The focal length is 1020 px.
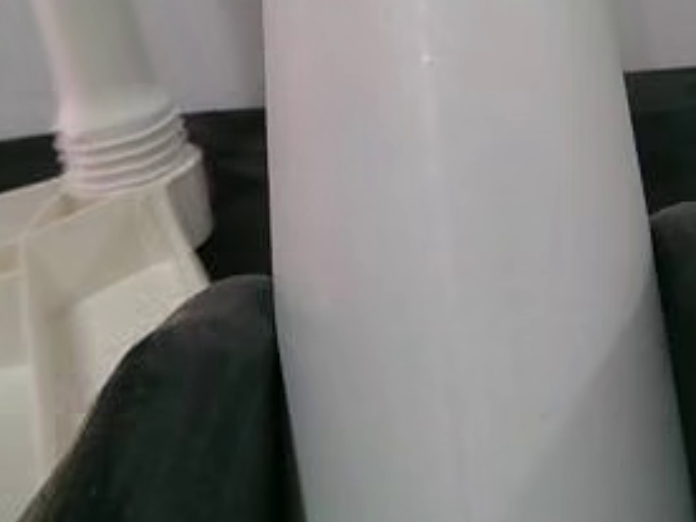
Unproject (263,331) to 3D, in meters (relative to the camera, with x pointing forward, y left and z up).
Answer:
(0.081, 0.007, -0.005)

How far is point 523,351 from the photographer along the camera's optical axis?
2.91 inches

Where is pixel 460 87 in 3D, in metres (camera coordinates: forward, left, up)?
(0.077, -0.009, 0.013)

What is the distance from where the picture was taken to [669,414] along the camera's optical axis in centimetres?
7.7

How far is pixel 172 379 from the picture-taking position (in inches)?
2.86

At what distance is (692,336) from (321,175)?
1.21 inches

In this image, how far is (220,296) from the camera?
85 mm

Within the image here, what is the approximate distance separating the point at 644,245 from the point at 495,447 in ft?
0.070

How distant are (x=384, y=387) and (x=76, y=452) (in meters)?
0.022

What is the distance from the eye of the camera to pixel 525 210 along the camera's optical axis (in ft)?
0.250

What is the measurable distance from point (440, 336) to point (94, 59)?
15.32 inches

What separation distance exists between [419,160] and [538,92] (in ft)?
0.036

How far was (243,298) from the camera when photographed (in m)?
0.084

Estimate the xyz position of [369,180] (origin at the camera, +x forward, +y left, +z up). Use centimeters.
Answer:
(7.8, -0.2, 0.6)

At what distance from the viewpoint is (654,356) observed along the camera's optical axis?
7.8cm

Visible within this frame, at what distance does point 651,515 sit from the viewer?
2.94 inches

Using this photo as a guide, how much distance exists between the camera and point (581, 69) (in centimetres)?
8.1
